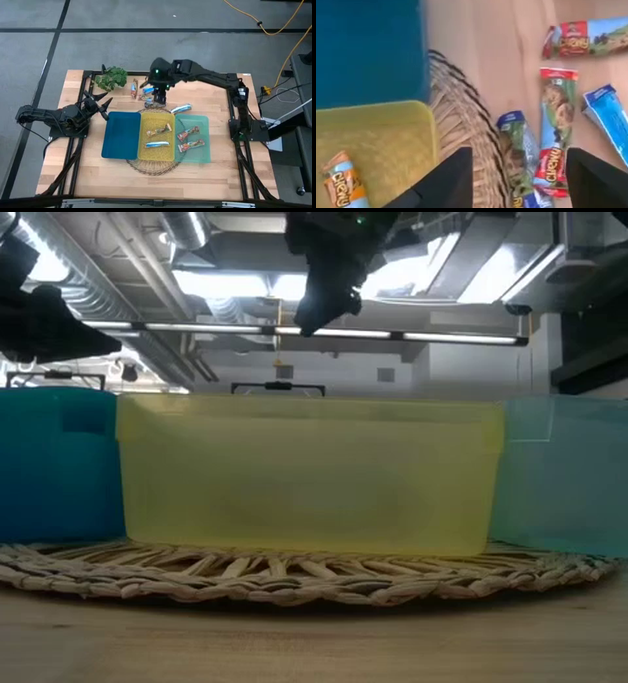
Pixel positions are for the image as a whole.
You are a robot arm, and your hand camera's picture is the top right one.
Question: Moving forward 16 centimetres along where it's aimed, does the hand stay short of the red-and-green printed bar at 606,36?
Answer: Yep

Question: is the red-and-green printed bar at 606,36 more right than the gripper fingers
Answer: Yep

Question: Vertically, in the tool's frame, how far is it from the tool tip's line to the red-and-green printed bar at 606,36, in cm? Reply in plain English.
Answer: Roughly 1.8 centimetres up.

